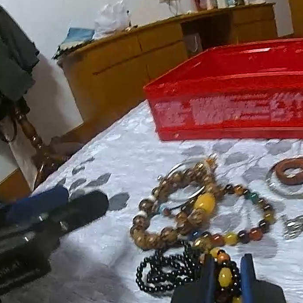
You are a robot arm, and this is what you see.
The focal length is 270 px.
If you measured from the camera, would the surface at 136,125 or the open red tin located at 267,103 be closer? -> The open red tin located at 267,103.
I need to know which of the surface at 23,119 and the surface at 267,47 is farther from the camera. -> The surface at 23,119.
What's the camera's distance to the surface at 146,34? (in centimeters) -> 173.6 cm.
Calculate the distance from the surface at 103,57 to the open red tin located at 267,103. (in centimeters) -> 154.6 cm.
Work out how far the surface at 23,119 is from the surface at 49,15. (in centimeters) -> 81.7 cm.
Is the surface at 49,15 or is the surface at 214,152 the farther one from the camera? -> The surface at 49,15.
